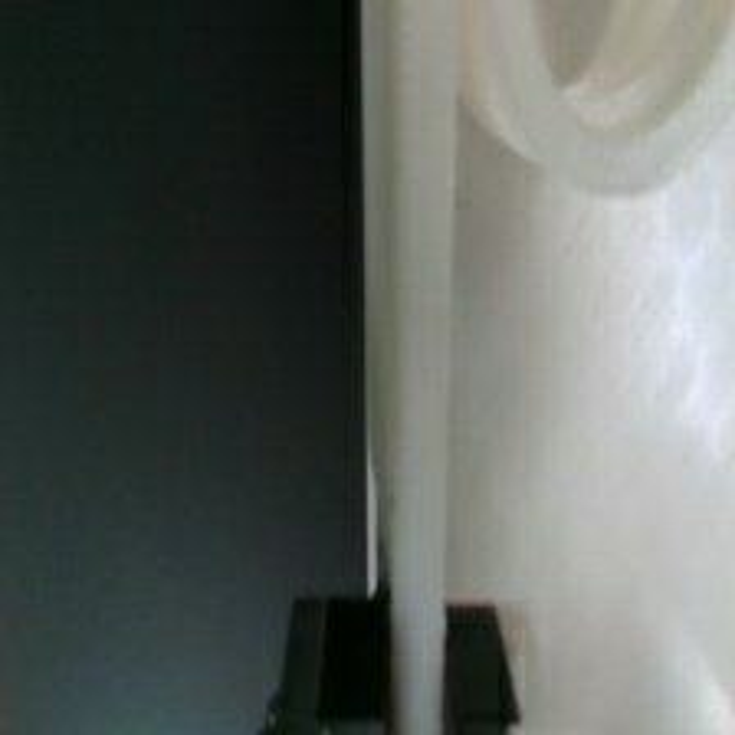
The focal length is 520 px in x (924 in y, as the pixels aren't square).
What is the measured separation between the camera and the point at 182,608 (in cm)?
12.4

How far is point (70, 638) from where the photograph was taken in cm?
12.5

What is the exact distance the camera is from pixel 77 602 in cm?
12.3
